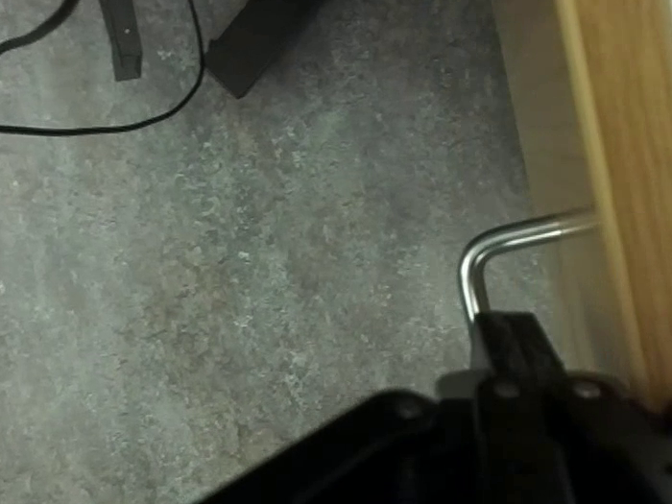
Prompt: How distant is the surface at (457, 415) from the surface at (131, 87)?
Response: 991 mm

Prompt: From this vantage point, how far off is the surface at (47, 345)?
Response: 1130 mm

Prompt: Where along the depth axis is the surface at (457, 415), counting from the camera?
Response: 126 mm

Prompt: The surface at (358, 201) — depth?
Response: 1004 mm

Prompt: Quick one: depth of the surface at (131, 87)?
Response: 1029 mm

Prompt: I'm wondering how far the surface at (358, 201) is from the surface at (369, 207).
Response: 18 mm

